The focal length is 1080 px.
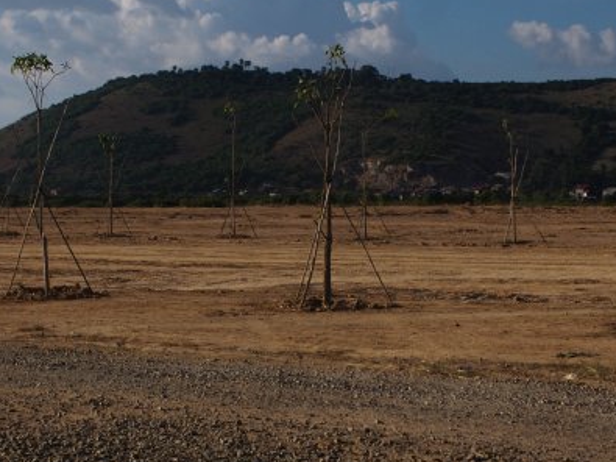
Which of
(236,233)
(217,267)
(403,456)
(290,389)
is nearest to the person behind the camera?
(403,456)

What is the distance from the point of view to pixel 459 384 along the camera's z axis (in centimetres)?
1189

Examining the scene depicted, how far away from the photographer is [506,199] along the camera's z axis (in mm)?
72030

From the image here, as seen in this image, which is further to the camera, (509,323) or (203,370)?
(509,323)

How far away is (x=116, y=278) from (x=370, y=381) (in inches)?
584

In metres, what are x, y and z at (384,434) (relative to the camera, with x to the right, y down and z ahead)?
(0.64, 1.72, 9.18)

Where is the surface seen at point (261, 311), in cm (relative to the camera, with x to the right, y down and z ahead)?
(-84, 143, 1921)

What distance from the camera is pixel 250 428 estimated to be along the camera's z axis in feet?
30.6

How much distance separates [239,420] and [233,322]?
819 cm

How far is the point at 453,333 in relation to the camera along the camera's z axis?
16358 millimetres

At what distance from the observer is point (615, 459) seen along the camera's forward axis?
8562 mm

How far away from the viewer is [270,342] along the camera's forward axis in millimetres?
15540

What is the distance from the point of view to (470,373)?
12.8 m

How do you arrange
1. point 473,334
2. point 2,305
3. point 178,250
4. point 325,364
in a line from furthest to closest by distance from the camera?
1. point 178,250
2. point 2,305
3. point 473,334
4. point 325,364

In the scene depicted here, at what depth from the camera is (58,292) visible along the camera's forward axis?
21490mm

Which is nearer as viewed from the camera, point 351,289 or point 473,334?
point 473,334

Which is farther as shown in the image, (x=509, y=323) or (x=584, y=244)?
(x=584, y=244)

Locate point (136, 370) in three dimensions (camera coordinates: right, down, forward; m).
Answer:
(-2.00, 1.63, 12.50)

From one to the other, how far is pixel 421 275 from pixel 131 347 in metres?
12.3

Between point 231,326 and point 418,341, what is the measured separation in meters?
3.26

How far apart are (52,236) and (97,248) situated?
746 cm

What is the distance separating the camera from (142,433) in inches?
358

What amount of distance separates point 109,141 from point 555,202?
107 ft
